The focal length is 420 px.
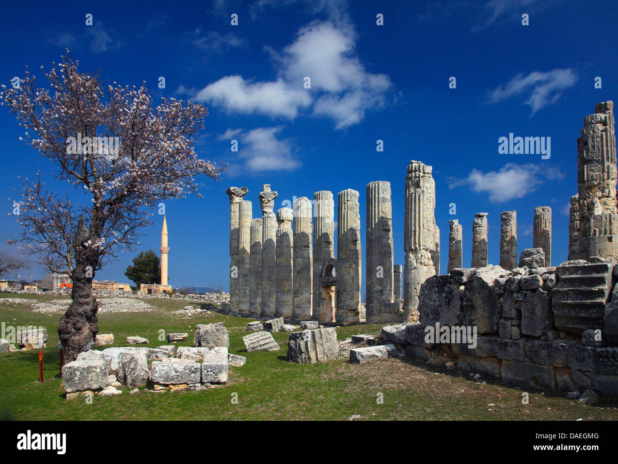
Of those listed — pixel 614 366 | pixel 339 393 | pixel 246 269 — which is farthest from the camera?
pixel 246 269

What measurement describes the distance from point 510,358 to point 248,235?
30.2m

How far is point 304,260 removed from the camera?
1108 inches

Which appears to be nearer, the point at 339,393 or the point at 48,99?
the point at 339,393

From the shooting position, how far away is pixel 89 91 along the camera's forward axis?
12.0 meters

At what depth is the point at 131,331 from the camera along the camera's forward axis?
20.0 metres

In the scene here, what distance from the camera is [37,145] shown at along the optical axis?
11604 mm

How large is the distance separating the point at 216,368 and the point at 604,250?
14.6 metres

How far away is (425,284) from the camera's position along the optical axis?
35.4 ft

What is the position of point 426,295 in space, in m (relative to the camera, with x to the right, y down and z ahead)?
(2.95, 1.60, 10.65)

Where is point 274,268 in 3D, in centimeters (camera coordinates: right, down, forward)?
(-265, 283, 3271)

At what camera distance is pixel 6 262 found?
160 feet

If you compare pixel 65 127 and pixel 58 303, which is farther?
pixel 58 303

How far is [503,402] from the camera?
7232mm

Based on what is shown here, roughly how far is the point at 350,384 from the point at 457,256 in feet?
68.6

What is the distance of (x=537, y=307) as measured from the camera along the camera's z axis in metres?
8.04

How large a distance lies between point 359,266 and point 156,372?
51.7 feet

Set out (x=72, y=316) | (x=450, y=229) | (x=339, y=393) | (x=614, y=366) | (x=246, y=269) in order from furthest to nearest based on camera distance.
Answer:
(x=246, y=269) > (x=450, y=229) > (x=72, y=316) > (x=339, y=393) > (x=614, y=366)

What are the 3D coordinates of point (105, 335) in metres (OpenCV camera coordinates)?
(-7.84, 3.98, 16.35)

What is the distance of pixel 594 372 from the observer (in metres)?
6.95

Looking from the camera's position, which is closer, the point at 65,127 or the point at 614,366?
the point at 614,366

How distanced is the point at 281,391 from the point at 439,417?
129 inches
